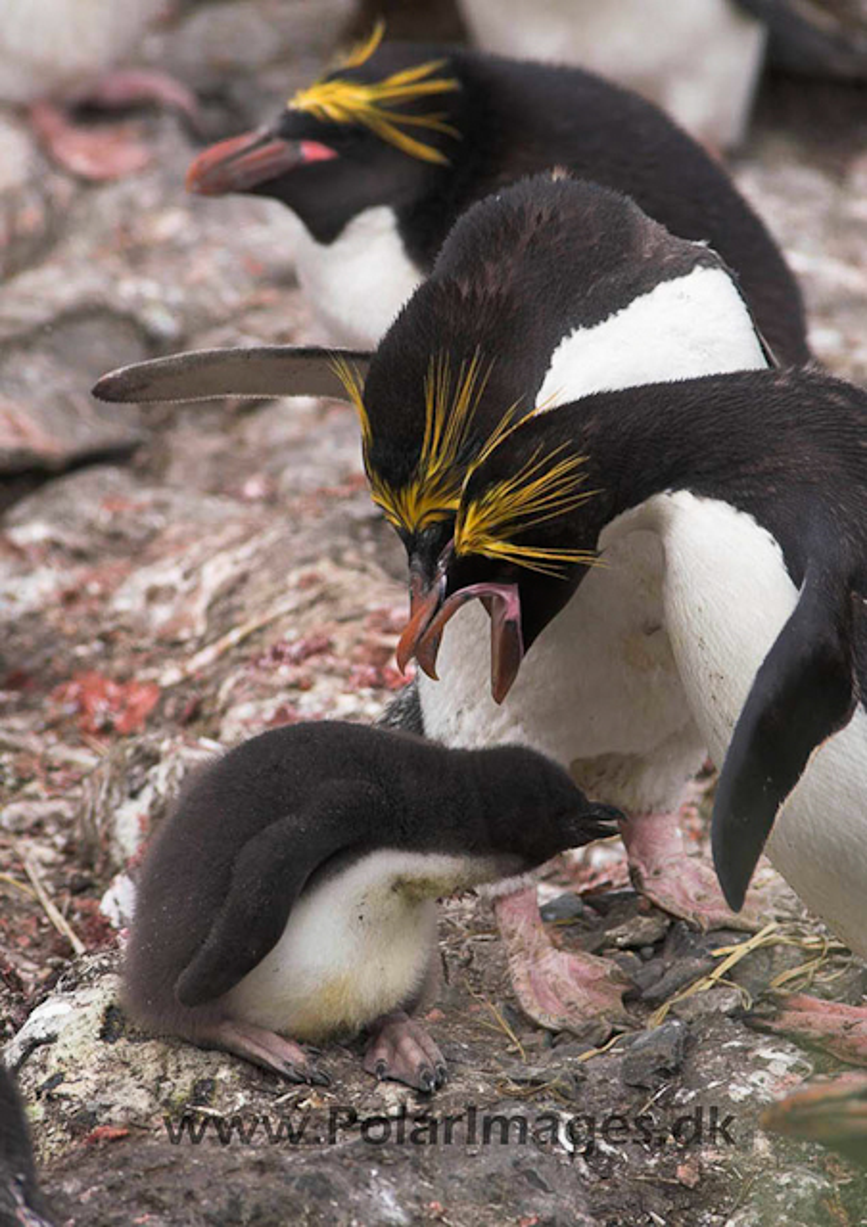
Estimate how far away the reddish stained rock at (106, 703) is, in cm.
1027.3
